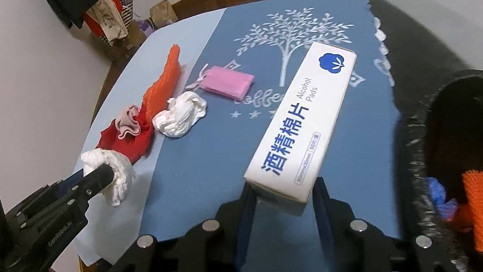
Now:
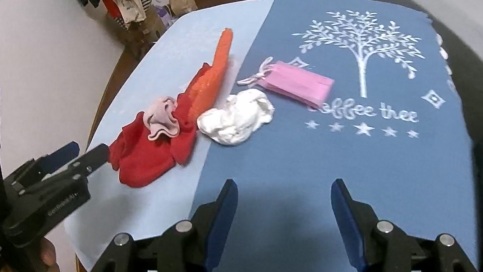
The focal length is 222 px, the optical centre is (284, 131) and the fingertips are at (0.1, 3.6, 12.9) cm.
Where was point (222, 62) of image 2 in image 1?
[169, 73]
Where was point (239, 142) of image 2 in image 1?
[181, 134]
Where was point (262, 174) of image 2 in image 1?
[196, 157]
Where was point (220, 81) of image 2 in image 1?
[171, 88]
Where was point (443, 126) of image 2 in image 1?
[359, 102]
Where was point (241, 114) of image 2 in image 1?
[179, 112]
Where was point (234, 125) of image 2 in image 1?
[175, 121]
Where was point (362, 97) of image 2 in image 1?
[280, 86]
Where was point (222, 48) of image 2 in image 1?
[171, 62]
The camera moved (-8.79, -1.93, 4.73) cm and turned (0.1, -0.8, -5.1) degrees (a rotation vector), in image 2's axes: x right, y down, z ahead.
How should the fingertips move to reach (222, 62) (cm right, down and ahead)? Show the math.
Match in image 1: (169, 73)
Lens distortion: too large to triangulate
Depth by eye ~ 24.0 cm
Right of the camera ~ -7.2 cm
Down from the camera ~ -8.0 cm
From the fingertips = (right, down, depth) - fingertips = (-7.2, -8.0, 24.0) - (0.1, 3.6, 12.9) = (-7.3, -11.6, 11.1) cm
Would closing now pinch that exact spot? no
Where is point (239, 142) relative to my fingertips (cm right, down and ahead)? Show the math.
Match in image 1: (181, 134)
Lens distortion: too large to triangulate
Depth by eye ~ 23.2 cm
Right of the camera = (x - centre x) * depth / focal length = (239 - 284) * 23.2 / 222 = -4.7 cm
Down from the camera = (y - centre y) * depth / focal length = (142 - 131) * 23.2 / 222 = 1.1 cm
From the fingertips = (right, down, depth) - fingertips = (-4.7, 1.1, 23.2) - (0.1, 3.6, 12.9) = (-4.8, -2.5, 10.3) cm
Would closing now pinch that exact spot? no
